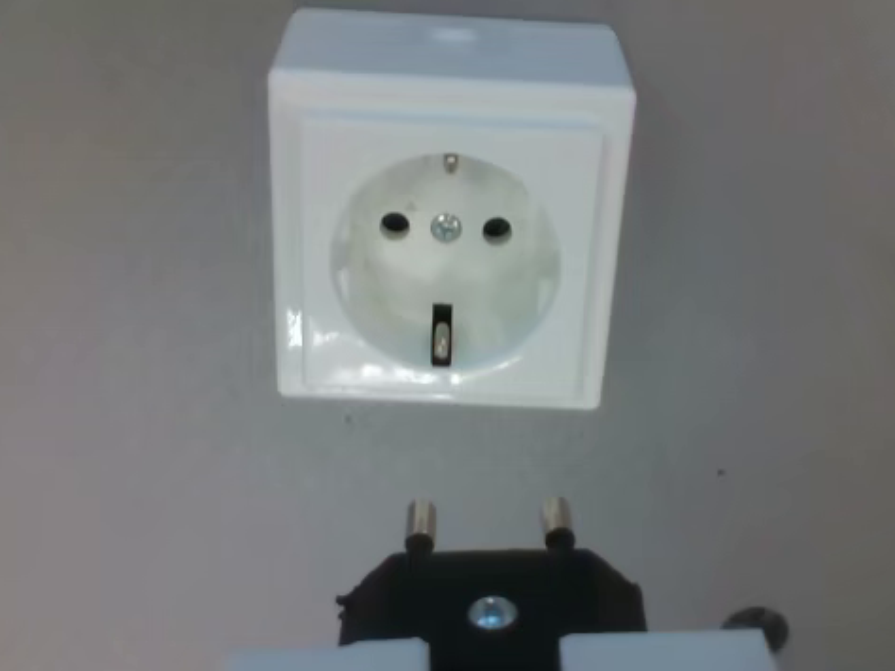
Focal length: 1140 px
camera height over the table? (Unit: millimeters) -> 235
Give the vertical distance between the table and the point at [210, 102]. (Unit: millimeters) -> 0
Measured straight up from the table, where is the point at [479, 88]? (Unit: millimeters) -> 49
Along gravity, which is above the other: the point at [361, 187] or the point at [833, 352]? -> point at [361, 187]
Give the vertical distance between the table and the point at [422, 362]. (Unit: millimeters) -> 49
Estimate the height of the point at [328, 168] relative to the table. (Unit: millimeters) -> 51
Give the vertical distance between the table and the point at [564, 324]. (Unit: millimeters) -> 50
